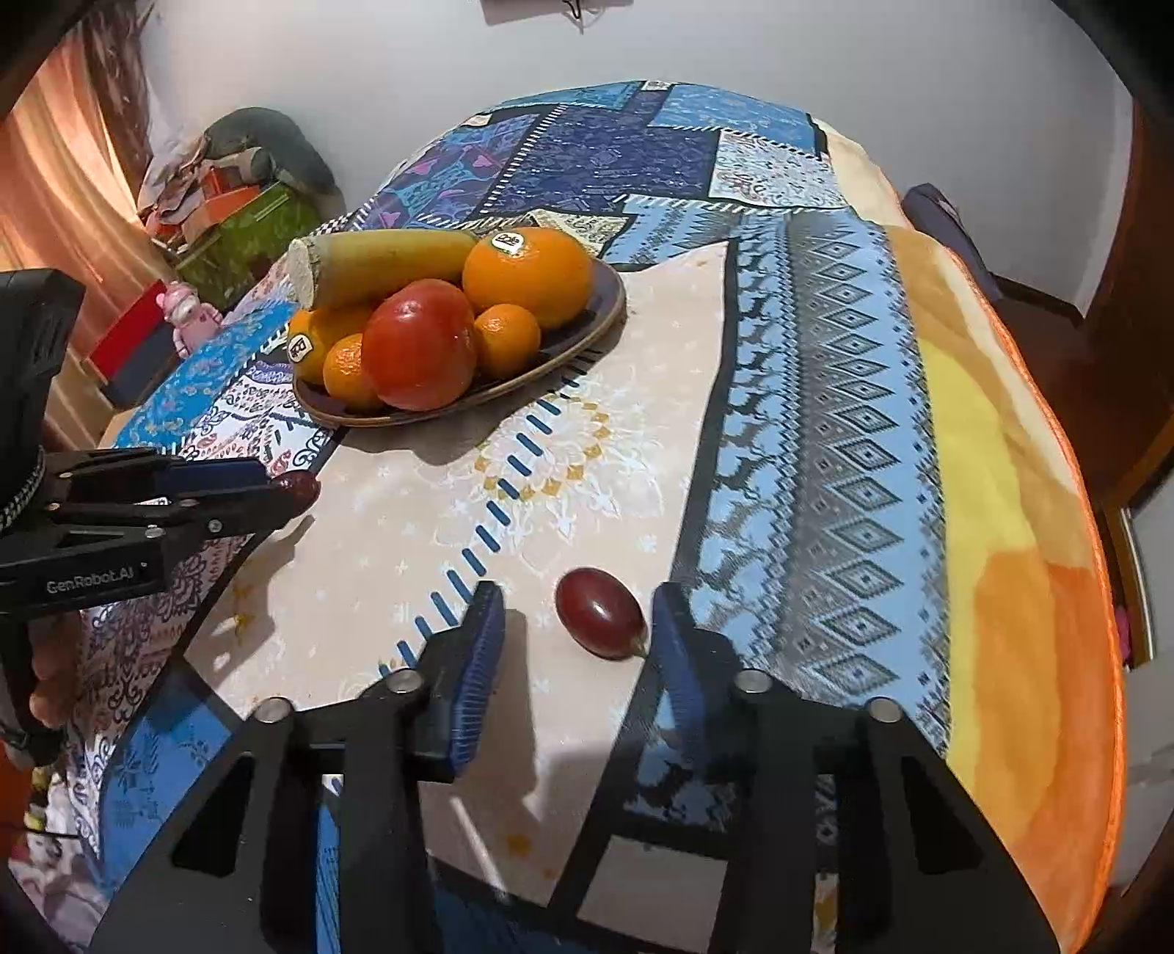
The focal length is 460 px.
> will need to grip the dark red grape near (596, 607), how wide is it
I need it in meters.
0.019 meters
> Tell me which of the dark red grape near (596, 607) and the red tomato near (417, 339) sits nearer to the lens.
the dark red grape
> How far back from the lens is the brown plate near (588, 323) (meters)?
0.211 meters
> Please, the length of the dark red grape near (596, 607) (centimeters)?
2.9 centimeters
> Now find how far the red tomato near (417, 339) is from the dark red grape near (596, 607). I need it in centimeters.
10.7 centimeters
